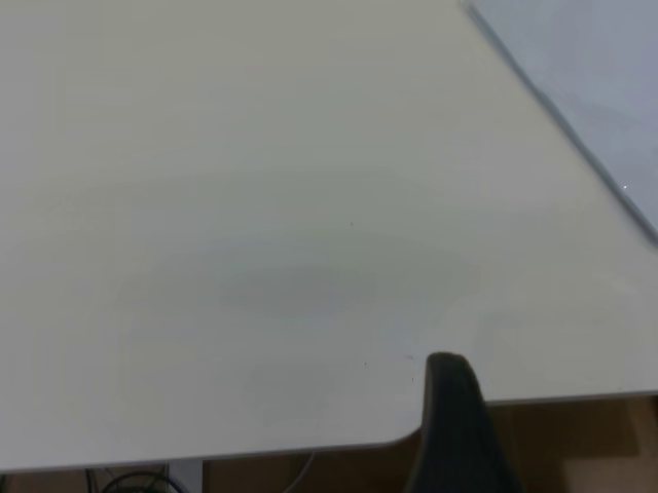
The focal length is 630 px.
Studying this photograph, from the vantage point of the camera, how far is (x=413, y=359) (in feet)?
1.563

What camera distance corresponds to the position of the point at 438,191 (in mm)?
539

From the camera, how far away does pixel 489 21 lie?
62.2 cm

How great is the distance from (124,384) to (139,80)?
11.03 inches

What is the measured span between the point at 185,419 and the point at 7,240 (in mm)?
207

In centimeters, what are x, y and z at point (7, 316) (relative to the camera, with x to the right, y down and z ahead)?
(-24.7, 4.7, 47.9)

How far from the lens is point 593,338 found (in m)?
0.488

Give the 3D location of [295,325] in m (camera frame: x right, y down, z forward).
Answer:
(-0.031, 0.055, 0.484)

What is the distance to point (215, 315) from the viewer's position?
1.592 feet

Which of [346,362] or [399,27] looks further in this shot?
[399,27]

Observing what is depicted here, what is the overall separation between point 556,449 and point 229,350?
0.891 m

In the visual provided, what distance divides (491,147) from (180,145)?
0.896 ft

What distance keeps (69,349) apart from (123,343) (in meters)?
0.039

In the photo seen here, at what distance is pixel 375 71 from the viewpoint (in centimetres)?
59.3

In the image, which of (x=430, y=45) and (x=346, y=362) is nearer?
(x=346, y=362)

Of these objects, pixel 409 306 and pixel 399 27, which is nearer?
pixel 409 306

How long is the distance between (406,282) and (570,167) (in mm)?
184

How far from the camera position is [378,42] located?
0.607 meters

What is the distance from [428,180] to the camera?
1.783 ft

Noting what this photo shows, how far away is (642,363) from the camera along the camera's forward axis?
1.579 ft

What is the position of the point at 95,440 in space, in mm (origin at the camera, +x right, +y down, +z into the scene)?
(-168, 130, 444)
